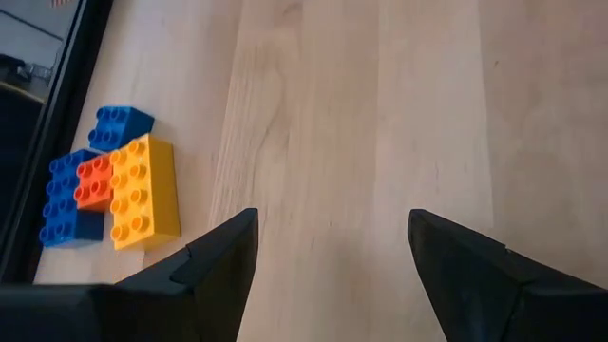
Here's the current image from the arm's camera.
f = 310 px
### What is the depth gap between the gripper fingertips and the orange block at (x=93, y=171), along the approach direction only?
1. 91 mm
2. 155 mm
1

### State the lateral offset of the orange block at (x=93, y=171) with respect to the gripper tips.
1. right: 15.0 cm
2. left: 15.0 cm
2

